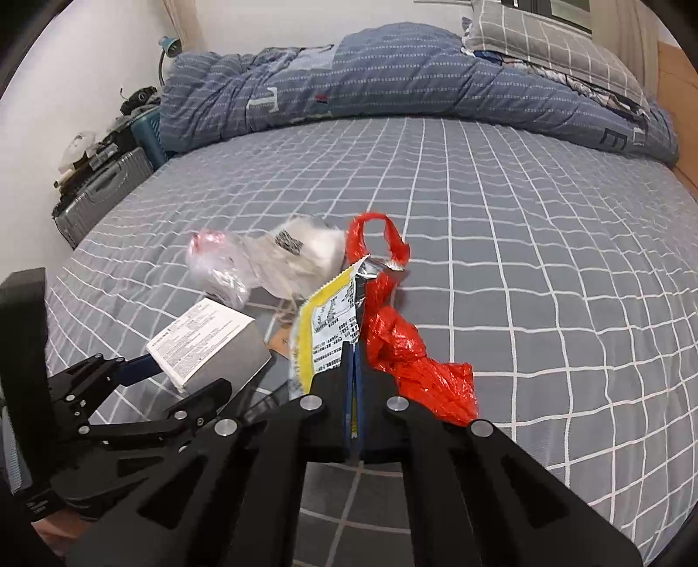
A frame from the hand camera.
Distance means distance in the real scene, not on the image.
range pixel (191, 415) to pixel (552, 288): 29.4 centimeters
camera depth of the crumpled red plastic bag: 15.6 centimeters
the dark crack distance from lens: Dark crack not found
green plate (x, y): No green plate in this image
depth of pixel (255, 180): 46.1 centimeters
